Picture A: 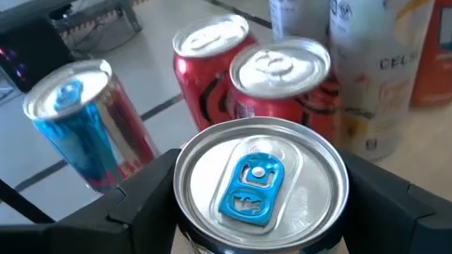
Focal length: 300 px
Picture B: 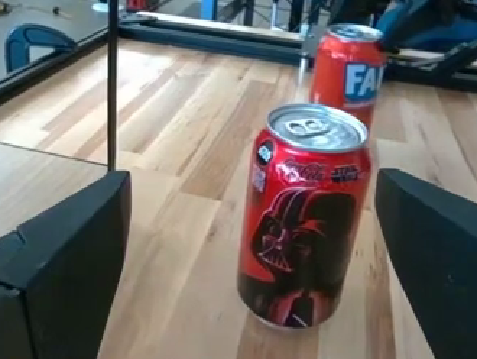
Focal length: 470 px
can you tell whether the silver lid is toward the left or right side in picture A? Right.
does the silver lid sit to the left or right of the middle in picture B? Right.
